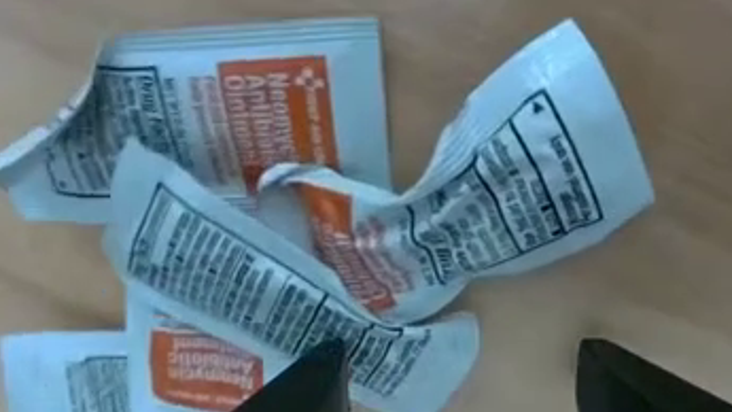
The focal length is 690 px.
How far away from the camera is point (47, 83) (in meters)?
0.110

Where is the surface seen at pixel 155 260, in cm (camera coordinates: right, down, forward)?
(-3.4, 0.9, 11.3)

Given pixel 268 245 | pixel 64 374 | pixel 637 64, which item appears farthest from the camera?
pixel 64 374

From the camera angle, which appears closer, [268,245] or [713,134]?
[713,134]

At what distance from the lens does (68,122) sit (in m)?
0.109

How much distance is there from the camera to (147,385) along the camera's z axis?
128mm

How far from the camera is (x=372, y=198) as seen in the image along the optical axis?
99 mm

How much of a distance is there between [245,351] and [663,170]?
0.072 metres

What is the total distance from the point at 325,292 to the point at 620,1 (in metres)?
0.058

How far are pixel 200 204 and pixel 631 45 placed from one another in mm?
64

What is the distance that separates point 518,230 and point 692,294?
1.03 inches

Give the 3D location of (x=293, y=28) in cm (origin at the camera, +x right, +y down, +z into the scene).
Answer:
(-0.9, -2.3, 9.5)

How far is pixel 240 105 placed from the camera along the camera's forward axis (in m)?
0.102

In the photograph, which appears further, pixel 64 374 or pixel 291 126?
pixel 64 374

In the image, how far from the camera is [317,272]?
0.348 feet

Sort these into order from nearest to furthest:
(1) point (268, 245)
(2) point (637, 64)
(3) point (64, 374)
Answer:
1. (2) point (637, 64)
2. (1) point (268, 245)
3. (3) point (64, 374)

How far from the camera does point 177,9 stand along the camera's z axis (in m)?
0.099

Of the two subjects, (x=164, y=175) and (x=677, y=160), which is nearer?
(x=677, y=160)

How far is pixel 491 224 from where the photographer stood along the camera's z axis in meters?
0.094

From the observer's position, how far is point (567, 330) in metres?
0.101

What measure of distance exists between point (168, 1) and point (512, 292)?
0.208ft

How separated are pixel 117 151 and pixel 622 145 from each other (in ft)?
0.244

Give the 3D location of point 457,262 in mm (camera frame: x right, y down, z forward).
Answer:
(13, 8, 99)
